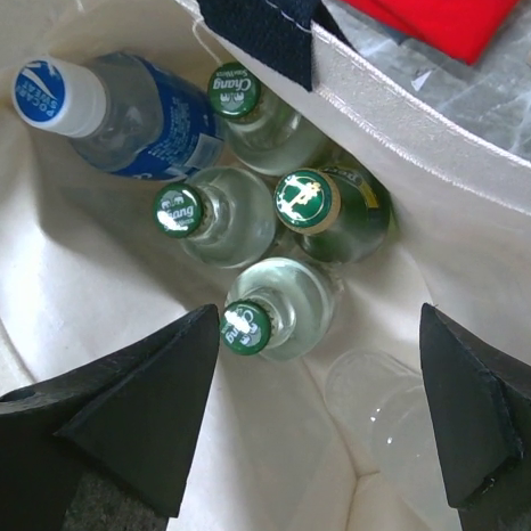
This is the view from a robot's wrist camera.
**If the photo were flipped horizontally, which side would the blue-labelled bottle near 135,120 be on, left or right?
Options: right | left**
right

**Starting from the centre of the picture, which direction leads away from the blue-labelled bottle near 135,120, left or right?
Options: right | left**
right

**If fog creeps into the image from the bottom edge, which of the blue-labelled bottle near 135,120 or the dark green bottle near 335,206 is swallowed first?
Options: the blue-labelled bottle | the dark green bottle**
the dark green bottle

